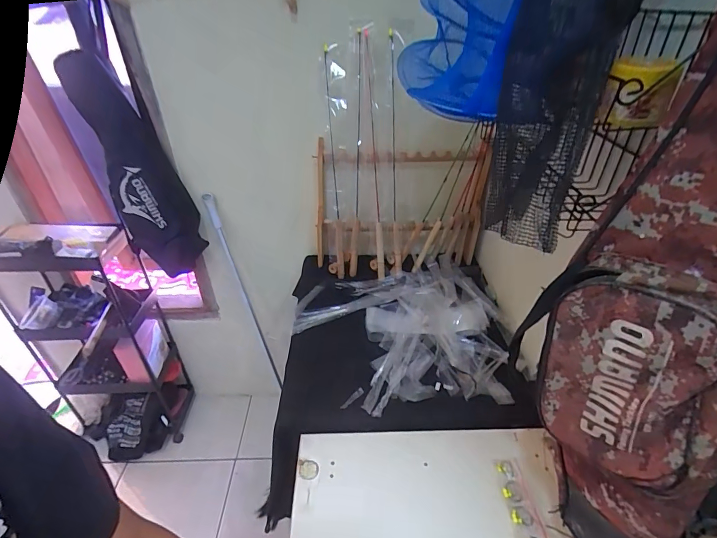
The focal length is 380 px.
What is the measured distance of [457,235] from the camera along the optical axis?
1.14m

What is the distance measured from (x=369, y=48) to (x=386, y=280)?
22.77 inches

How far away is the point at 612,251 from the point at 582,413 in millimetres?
178

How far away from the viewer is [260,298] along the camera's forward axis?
138.0cm

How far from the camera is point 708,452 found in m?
0.33

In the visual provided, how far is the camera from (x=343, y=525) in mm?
627

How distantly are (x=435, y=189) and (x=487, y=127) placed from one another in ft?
0.87

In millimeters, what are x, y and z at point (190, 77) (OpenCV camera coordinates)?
(-527, -604, 1197)

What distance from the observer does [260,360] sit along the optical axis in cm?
140.2

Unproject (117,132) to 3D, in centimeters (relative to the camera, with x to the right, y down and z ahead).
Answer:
(-60.4, -34.2, 95.3)

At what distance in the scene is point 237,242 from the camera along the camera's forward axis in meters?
1.35

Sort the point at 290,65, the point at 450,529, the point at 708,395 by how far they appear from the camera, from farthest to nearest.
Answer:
the point at 290,65 → the point at 450,529 → the point at 708,395

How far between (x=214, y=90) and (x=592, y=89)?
3.582 feet

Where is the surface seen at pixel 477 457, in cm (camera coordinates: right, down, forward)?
(21.7, 34.4, 69.4)

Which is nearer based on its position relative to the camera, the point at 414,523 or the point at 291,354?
the point at 414,523

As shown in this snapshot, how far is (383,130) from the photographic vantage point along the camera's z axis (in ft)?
3.20

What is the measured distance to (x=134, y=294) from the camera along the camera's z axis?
1.23m

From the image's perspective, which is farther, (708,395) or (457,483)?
(457,483)

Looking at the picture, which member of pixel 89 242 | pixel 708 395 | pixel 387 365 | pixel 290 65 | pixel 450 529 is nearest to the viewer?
pixel 708 395

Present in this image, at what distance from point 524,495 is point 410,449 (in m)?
0.20

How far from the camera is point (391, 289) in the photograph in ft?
3.42

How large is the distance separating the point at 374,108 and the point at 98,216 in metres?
1.04

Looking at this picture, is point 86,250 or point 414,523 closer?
point 414,523
